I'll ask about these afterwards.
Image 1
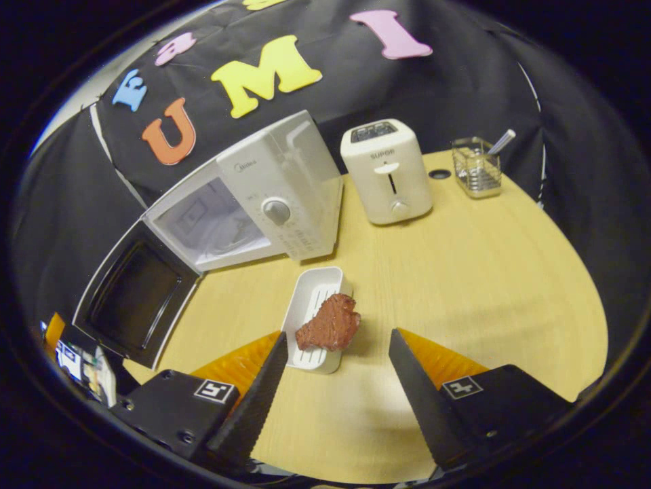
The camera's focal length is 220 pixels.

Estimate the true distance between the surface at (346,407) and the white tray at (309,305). 17.6 centimetres.
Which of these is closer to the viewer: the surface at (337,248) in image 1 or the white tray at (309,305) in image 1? The white tray at (309,305) in image 1.
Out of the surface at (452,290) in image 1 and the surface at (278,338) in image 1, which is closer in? The surface at (278,338) in image 1.
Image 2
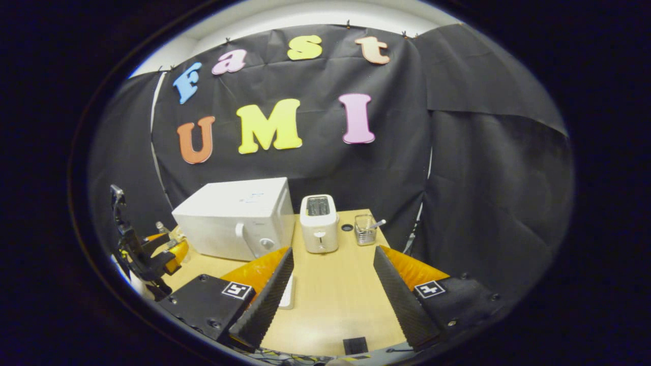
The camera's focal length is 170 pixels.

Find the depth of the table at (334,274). 47.6 centimetres.
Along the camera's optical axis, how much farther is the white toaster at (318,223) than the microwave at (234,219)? 11.7 centimetres.
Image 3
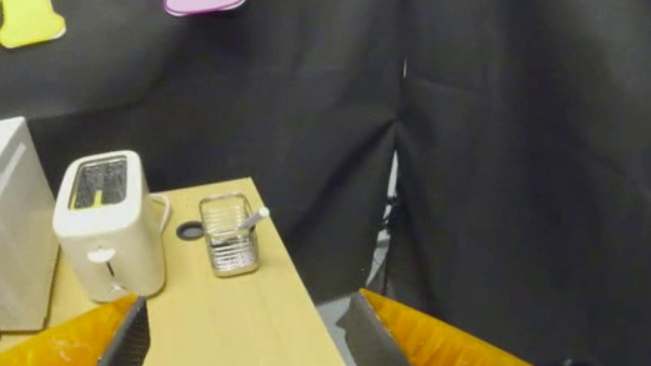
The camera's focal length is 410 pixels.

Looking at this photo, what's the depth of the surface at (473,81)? 75.8 centimetres.
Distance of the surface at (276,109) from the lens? 88.6 centimetres.
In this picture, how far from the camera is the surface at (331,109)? 93.4 centimetres.
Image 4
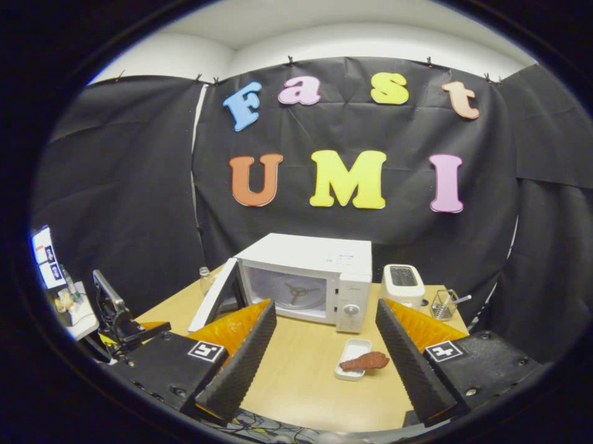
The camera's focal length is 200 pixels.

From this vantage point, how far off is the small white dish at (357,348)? 44.7 centimetres.
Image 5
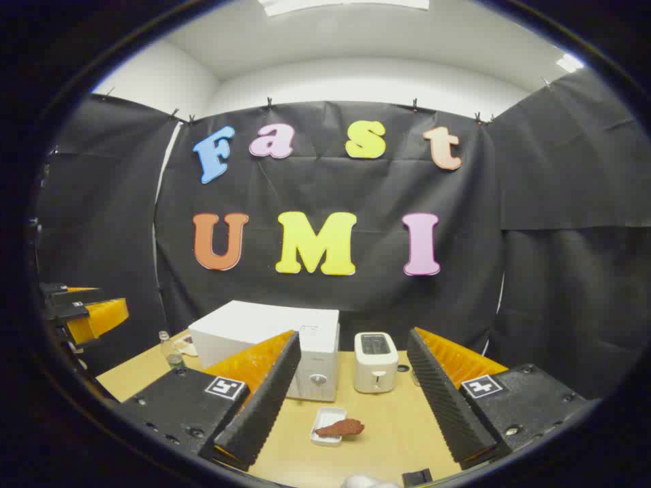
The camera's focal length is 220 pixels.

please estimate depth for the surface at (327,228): 97.5 centimetres.
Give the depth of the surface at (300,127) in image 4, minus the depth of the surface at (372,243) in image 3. -37.7 centimetres.
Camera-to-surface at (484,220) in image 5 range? 83.6 centimetres.
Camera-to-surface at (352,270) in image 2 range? 48.8 centimetres.
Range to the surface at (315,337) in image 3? 50.6 centimetres.
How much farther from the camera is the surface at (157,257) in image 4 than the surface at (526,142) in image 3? 21.7 centimetres.
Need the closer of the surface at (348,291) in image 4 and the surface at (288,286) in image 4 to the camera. The surface at (348,291) in image 4.
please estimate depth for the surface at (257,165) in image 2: 84.7 centimetres.
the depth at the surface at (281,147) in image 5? 97.6 centimetres.
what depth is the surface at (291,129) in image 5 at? 97.4 centimetres.
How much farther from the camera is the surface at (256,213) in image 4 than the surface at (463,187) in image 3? 19.2 centimetres.
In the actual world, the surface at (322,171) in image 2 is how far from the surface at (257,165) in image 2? 37.1 centimetres.
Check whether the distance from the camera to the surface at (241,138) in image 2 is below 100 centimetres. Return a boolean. True
